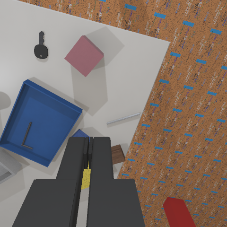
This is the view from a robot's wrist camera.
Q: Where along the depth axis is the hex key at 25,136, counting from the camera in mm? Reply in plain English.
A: The camera sees the hex key at 25,136 at a depth of 355 mm.
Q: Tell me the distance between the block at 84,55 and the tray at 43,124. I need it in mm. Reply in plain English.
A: The straight-line distance between the block at 84,55 and the tray at 43,124 is 183 mm.
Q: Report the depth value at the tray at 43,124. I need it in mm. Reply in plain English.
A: Along the camera's viewing axis, the tray at 43,124 is 348 mm out.
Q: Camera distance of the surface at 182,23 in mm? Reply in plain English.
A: The distance between the lens and the surface at 182,23 is 1087 mm.
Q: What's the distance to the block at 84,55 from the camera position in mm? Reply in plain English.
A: From the look of it, the block at 84,55 is 254 mm from the camera.
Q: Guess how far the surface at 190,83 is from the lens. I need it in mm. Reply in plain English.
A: From the lens, the surface at 190,83 is about 1266 mm away.
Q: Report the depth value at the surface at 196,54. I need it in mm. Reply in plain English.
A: The distance between the lens and the surface at 196,54 is 1176 mm.
